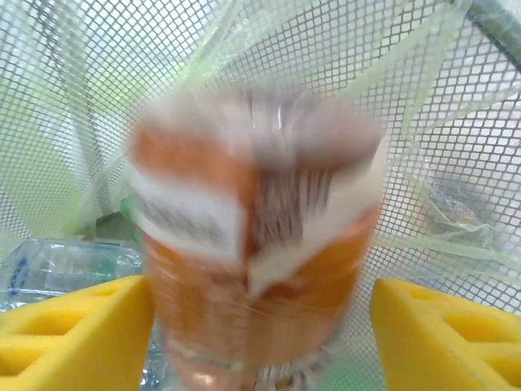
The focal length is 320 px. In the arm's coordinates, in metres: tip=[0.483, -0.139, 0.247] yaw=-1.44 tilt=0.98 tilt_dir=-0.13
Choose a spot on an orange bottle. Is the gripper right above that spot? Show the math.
Orange bottle: pixel (252, 244)
Where the gripper would land: (262, 293)
Offset right in the image ≈ -0.012 m
Offset up in the image ≈ 0.008 m
Image right, in the arm's axes = (cos(yaw), sin(yaw)) = (cos(-1.44), sin(-1.44)) = (0.130, -0.991)
Image up, in the arm's axes = (-sin(yaw), cos(yaw)) = (0.991, 0.130)
Move = offset right · image right + offset up · image up = -0.012 · (0.130, -0.991) + 0.008 · (0.991, 0.130) = (0.006, 0.013) m
New position = tip + move = (0.483, -0.139) + (0.006, 0.013) = (0.489, -0.126) m
Distance to move = √(0.006² + 0.013²) = 0.014 m
Lined up (within 0.02 m)? 0.014 < 0.02, so yes
